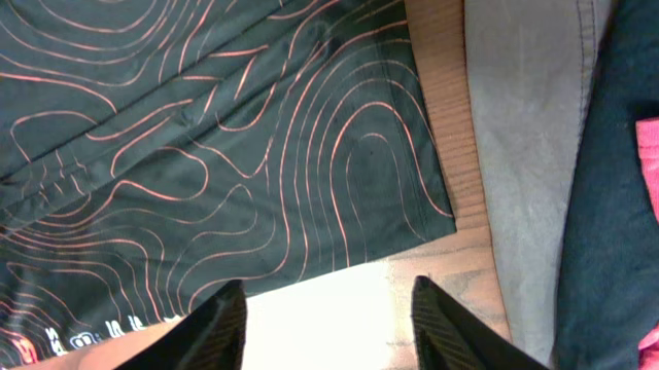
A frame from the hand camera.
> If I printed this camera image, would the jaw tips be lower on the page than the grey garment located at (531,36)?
yes
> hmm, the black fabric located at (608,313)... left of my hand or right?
right
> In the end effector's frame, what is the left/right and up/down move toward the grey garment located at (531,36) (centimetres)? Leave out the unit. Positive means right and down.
11.2, -6.9
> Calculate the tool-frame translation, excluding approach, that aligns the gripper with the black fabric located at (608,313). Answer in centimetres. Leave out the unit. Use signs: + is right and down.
14.7, 6.3
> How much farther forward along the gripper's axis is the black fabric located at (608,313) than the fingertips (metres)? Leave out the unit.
0.059
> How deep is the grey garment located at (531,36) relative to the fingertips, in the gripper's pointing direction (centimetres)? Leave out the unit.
12.7
